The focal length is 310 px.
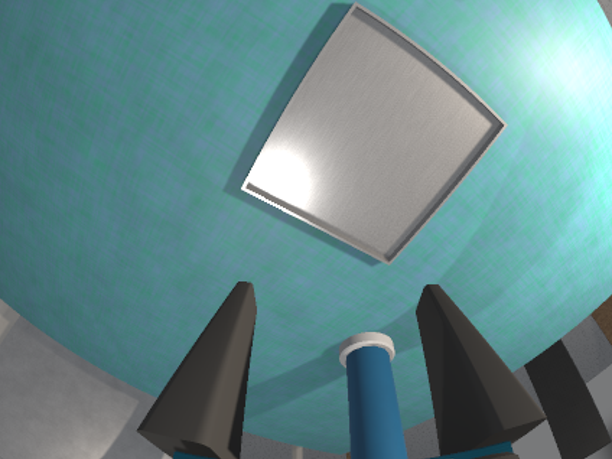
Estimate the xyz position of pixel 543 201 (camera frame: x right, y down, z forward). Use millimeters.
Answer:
(305, -38, 314)

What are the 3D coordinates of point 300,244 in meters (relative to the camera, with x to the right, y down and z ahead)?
(-0.006, 0.018, 0.363)

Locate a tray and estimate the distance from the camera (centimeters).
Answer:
[373,139], 28.8 centimeters

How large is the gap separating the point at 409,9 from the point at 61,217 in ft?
1.651

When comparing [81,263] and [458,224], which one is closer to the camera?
[458,224]

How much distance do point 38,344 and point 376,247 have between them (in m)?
1.226

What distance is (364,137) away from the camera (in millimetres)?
288

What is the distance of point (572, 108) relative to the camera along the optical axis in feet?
0.806

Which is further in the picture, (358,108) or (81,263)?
(81,263)

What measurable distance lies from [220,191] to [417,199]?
217 millimetres

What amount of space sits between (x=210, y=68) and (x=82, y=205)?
25.6 cm

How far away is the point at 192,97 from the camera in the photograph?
0.895ft

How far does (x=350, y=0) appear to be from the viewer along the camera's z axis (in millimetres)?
220

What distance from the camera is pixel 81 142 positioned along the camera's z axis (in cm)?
29.5

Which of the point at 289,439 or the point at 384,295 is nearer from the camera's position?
the point at 384,295

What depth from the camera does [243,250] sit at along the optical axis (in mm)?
370

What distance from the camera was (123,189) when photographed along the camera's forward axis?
330 millimetres

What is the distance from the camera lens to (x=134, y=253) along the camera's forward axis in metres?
0.381
